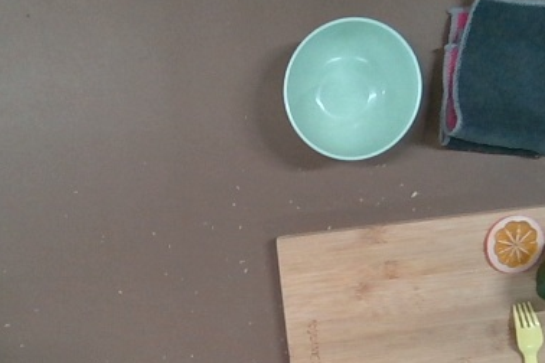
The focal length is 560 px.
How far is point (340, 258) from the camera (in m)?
0.56
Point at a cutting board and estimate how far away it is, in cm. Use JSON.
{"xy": [405, 357], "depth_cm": 57.6}
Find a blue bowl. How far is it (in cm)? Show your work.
Location: (352, 84)
Edges: (353, 18), (353, 159)
Apparent size = 159 - 18 = 141 px
Actual size ~ 12.1 cm
Distance = focal length * actual size / apparent size = 560 * 12.1 / 141 = 48.1 cm
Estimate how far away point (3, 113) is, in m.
0.54
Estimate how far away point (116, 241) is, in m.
0.57
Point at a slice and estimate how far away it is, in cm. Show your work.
Location: (515, 239)
Edges: (485, 247), (543, 240)
Apparent size = sqrt((543 - 485)**2 + (247 - 240)**2) = 58 px
Actual size ~ 5.8 cm
Distance = focal length * actual size / apparent size = 560 * 5.8 / 58 = 56.0 cm
